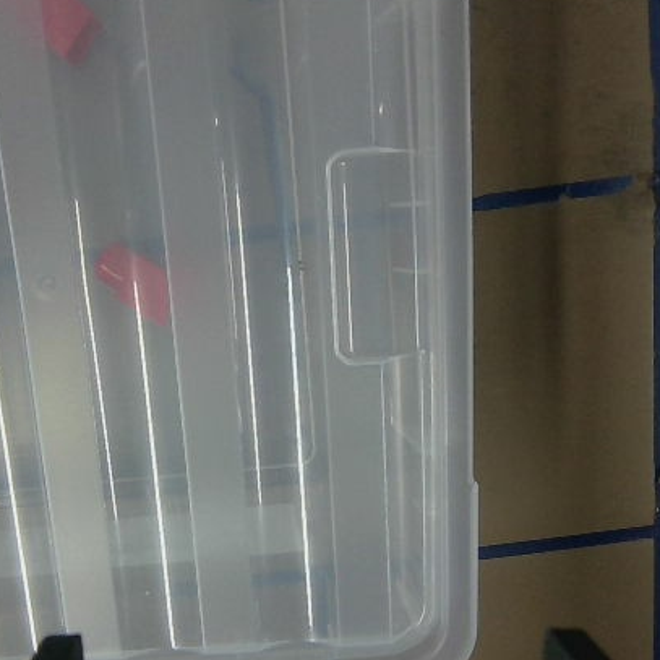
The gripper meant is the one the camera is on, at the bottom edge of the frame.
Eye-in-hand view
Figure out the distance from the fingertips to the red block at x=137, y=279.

Approximately 26.0 cm.

